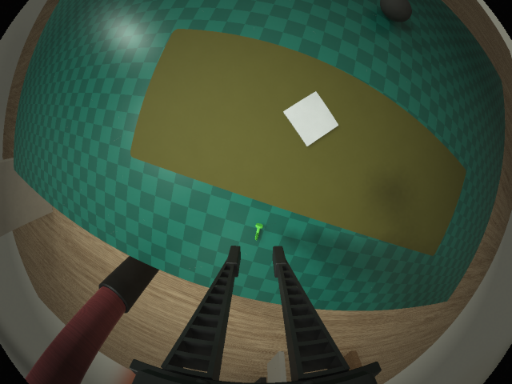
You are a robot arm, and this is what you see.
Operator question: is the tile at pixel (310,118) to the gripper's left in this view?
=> No.
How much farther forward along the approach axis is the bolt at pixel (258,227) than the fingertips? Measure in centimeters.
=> 7.9 cm.
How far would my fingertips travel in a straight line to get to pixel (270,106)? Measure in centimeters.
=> 16.4 cm.
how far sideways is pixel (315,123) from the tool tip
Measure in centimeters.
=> 7.1 cm to the right.
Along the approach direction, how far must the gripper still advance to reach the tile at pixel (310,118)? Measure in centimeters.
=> 8.3 cm.
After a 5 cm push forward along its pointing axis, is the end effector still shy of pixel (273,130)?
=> Yes.
